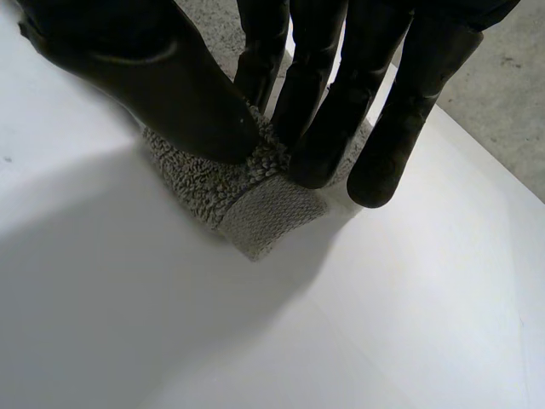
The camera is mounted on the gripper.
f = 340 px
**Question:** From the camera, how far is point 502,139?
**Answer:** Estimated at 54.5 centimeters.

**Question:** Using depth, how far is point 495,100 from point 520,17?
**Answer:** About 11.5 centimeters.

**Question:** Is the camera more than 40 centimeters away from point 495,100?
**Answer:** yes

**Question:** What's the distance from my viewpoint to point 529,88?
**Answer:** The camera is 50.3 centimeters from point 529,88.

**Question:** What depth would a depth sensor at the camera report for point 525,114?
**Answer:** Roughly 51.8 centimeters.

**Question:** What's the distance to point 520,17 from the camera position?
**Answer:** Around 47.8 centimeters.

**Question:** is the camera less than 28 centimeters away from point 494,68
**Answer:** no

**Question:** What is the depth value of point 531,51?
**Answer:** It's roughly 48.7 centimeters from the lens.

